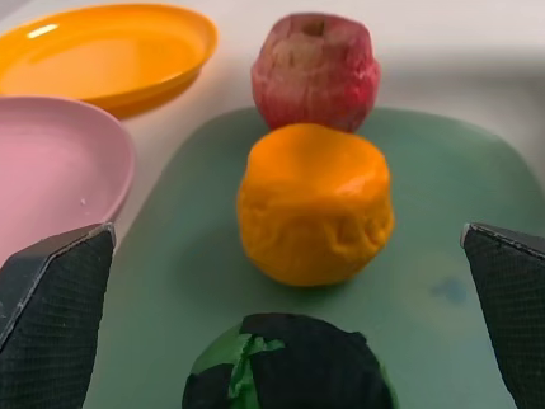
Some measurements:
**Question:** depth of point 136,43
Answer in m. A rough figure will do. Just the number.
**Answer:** 0.44

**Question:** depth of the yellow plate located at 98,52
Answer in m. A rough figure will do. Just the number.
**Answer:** 0.43

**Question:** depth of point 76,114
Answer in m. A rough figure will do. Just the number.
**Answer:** 0.31

